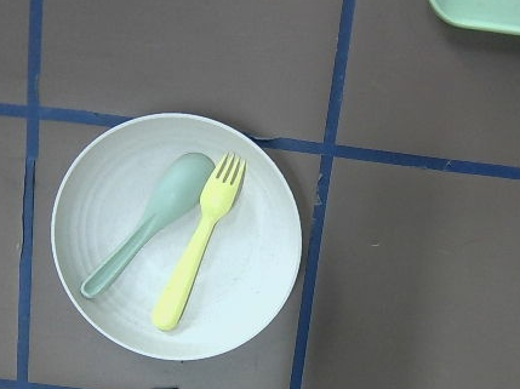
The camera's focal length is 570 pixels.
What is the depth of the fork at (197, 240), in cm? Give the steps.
Physical size ≈ 15.5 cm
Edge pixels: (157, 327), (237, 157)
Size in pixels = √((237 − 157)² + (327 − 157)²) = 188 px
Distance = focal length × physical size ÷ size in pixels = 570 × 15.5 ÷ 188 = 47.0 cm
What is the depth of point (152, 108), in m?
0.453
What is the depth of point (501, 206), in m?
0.469
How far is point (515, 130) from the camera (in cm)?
45.7
